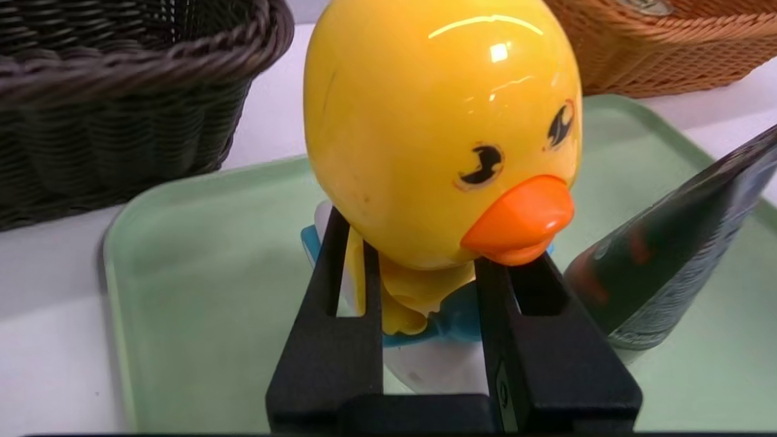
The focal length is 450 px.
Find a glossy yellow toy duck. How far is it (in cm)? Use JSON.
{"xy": [444, 113], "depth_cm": 8.2}
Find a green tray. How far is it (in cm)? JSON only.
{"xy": [204, 257], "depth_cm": 21.4}
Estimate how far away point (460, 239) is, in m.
0.097
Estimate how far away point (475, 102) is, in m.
0.082
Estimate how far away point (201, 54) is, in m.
0.163
